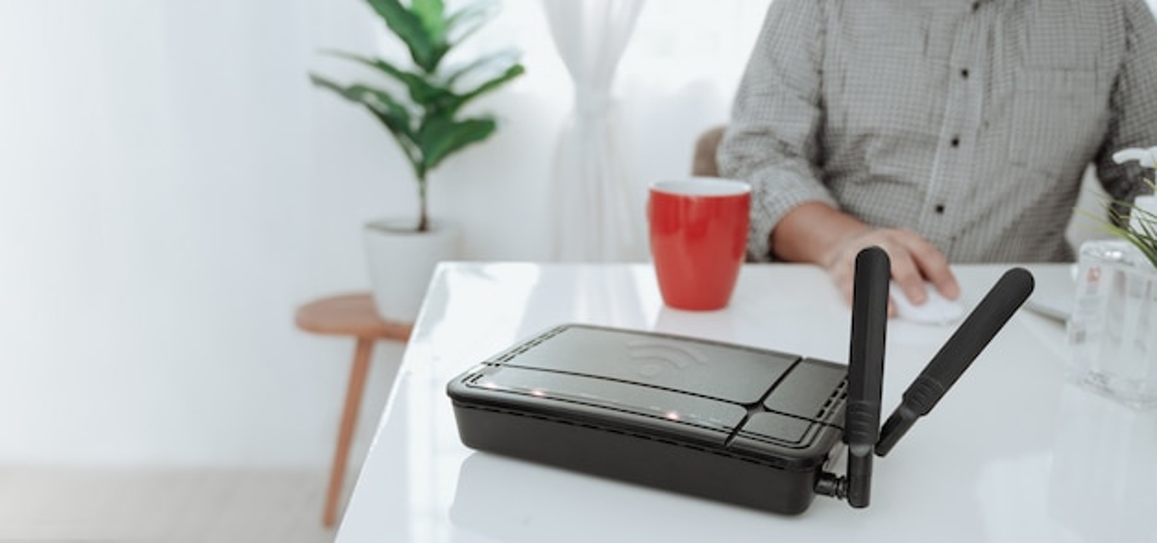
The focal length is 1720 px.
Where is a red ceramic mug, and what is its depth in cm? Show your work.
Pixel: (697, 239)
Edges: (694, 309), (701, 178)
Size in pixels = sqrt((701 - 694)**2 + (309 - 178)**2) = 131 px
Actual size ~ 9.9 cm
Distance from the camera = focal length * actual size / size in pixels = 1720 * 9.9 / 131 = 130.0 cm
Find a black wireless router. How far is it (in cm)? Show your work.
Pixel: (714, 403)
Edges: (459, 425), (1002, 325)
Size in pixels = sqrt((1002 - 459)**2 + (425 - 325)**2) = 552 px
Actual size ~ 33.7 cm
Distance from the camera = focal length * actual size / size in pixels = 1720 * 33.7 / 552 = 105.0 cm
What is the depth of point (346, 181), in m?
2.269
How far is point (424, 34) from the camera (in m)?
2.059
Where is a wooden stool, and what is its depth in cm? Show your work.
Pixel: (365, 333)
Edges: (331, 525), (353, 294)
Size in pixels = sqrt((353 - 331)**2 + (525 - 294)**2) = 232 px
Actual size ~ 29.3 cm
Distance from the camera = focal length * actual size / size in pixels = 1720 * 29.3 / 232 = 217.2 cm
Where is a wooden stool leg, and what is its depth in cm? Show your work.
Pixel: (348, 425)
Edges: (326, 525), (366, 338)
Size in pixels = sqrt((366 - 326)**2 + (525 - 338)**2) = 191 px
Actual size ~ 24.4 cm
Distance from the camera = focal length * actual size / size in pixels = 1720 * 24.4 / 191 = 219.7 cm
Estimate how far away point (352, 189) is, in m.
2.272
